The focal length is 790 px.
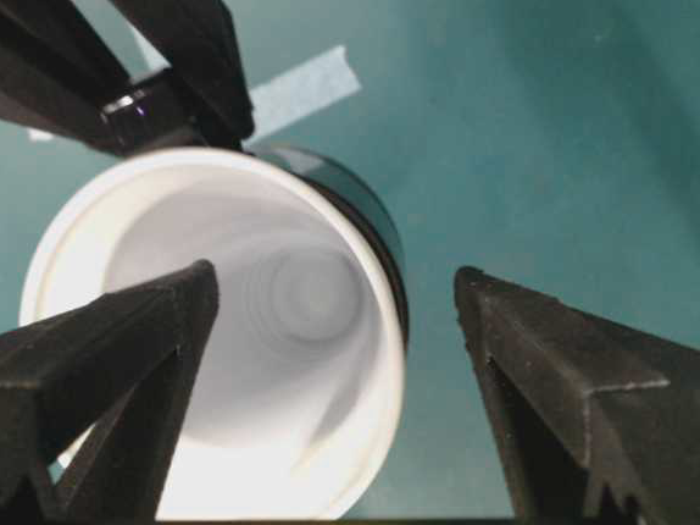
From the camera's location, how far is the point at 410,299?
303 millimetres

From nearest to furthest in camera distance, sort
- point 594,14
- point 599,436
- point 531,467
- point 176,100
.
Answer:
1. point 599,436
2. point 531,467
3. point 176,100
4. point 594,14

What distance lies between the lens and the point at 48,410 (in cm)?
8.9

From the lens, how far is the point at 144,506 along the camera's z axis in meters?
0.122

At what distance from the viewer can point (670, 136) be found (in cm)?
28.6

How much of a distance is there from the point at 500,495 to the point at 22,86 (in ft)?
0.773

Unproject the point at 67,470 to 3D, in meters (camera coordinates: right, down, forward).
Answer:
(-0.042, 0.031, 0.118)

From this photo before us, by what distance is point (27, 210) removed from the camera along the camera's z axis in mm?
319

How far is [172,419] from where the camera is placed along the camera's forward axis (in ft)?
0.442

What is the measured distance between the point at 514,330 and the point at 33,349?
68 millimetres

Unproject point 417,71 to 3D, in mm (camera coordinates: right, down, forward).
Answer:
(25, -71, 295)

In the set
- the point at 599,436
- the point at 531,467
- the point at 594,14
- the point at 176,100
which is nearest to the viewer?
the point at 599,436

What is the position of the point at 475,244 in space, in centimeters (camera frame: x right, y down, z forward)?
(4.7, -0.7, 29.9)

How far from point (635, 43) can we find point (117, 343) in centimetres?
23.9

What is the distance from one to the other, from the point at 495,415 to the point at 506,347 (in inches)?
0.68

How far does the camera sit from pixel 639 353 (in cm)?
10.1

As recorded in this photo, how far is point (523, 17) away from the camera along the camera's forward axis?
0.947 ft

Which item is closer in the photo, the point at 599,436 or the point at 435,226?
the point at 599,436

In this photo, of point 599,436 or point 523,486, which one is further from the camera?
point 523,486

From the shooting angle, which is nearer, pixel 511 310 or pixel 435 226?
pixel 511 310

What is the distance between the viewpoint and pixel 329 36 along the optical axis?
0.298 meters

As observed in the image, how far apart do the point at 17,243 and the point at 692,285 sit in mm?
262

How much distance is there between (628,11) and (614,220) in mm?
75
